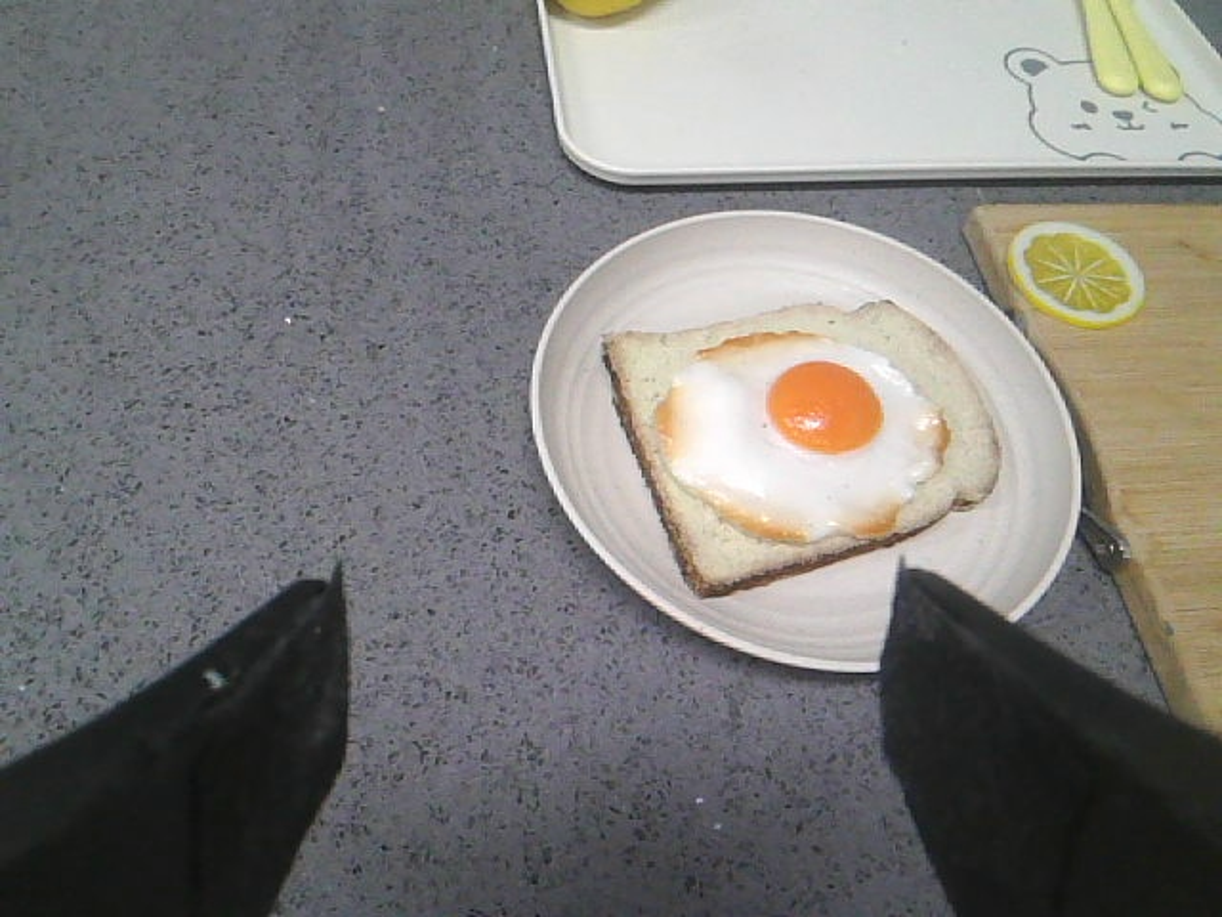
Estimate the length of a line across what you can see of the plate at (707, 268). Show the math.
Physical size ≈ 19.7 cm
Edge pixels: (552, 313), (1059, 567)
Apparent size = √((1059 - 552)² + (567 - 313)²) = 567 px
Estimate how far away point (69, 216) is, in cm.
38.8
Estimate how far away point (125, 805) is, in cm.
6.9
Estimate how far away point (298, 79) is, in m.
0.453
